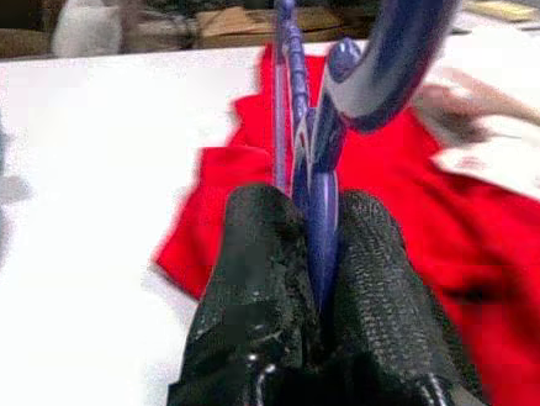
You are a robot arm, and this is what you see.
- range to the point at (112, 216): 13.2 in
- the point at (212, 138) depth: 17.1 in
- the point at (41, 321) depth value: 10.2 in
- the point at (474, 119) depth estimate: 15.1 in
